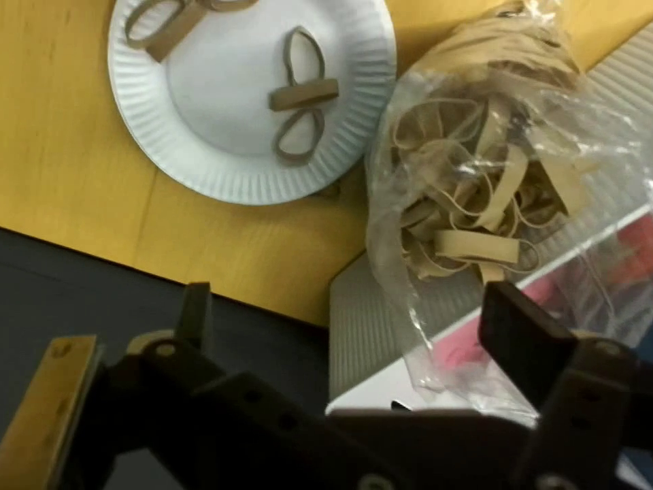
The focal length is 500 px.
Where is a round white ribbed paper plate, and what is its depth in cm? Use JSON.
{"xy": [203, 123], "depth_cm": 43.7}
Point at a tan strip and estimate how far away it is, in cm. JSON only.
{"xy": [290, 97], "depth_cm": 40.8}
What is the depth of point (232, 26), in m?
0.385
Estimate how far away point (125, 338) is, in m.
0.547
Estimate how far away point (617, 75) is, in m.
0.353
